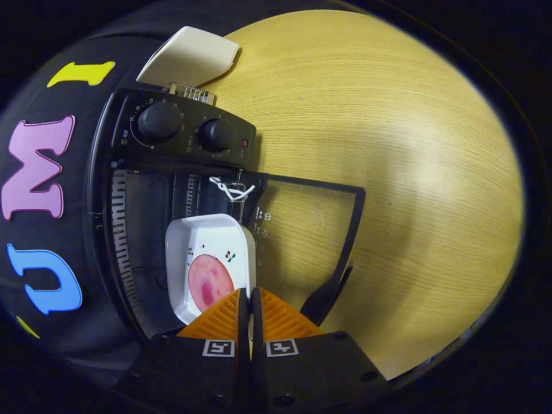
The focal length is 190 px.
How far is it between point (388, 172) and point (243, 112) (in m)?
0.232

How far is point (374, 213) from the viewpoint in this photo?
18.2 centimetres

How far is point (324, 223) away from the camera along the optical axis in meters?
0.211

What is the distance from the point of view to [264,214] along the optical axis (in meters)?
0.254

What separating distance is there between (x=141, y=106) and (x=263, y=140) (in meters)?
0.172

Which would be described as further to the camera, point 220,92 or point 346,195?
point 220,92

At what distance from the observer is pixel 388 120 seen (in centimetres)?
15.8

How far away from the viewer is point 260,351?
0.059 meters

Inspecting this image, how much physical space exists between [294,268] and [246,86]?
0.334 metres

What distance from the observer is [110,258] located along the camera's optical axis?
108 mm

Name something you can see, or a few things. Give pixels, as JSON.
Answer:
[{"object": "white dish", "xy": [209, 249]}, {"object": "open toaster oven", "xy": [150, 190]}]

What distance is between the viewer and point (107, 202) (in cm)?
10.4

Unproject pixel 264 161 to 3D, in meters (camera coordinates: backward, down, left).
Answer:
(-0.252, -0.072, 0.015)

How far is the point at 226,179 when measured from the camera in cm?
20.4

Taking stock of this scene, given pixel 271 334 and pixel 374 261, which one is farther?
pixel 374 261

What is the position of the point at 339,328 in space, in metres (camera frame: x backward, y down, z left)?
(-0.194, 0.186, -0.094)

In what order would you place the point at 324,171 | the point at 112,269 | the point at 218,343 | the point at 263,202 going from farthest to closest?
the point at 263,202, the point at 324,171, the point at 112,269, the point at 218,343

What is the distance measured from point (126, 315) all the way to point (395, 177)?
0.328 meters
